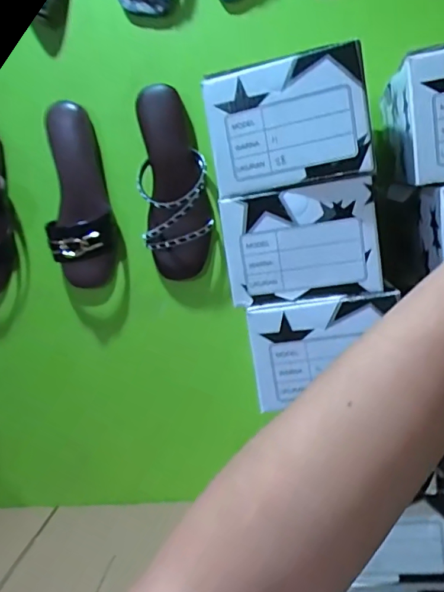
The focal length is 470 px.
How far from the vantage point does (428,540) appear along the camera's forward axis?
0.411 meters

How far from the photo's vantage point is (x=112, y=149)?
67.1 centimetres

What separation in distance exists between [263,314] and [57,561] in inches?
22.43

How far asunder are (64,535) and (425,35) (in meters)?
0.866

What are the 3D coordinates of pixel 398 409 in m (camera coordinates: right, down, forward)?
(0.076, 0.049, 0.204)

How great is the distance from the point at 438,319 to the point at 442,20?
52.4 centimetres

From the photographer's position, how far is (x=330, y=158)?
0.347 metres

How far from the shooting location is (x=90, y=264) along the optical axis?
2.122 ft

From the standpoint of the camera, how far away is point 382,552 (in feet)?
1.385

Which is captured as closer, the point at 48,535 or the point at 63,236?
the point at 63,236

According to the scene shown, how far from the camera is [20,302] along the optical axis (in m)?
0.712

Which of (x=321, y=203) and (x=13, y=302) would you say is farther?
(x=13, y=302)

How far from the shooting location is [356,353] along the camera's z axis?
0.228 m

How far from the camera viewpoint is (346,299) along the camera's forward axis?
36.9 centimetres

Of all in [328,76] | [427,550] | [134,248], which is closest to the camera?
[328,76]

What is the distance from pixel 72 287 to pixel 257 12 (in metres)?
0.433

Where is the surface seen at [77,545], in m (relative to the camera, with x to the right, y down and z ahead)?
(-0.222, 0.384, 0.729)

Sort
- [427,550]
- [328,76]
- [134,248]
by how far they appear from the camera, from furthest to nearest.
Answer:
[134,248], [427,550], [328,76]

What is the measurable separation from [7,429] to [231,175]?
702 mm

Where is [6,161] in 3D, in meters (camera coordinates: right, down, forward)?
(-0.317, -0.197, 0.696)

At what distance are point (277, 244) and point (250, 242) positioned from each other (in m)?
0.021

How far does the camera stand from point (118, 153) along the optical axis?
67.3 cm

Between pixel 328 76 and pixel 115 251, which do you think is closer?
pixel 328 76
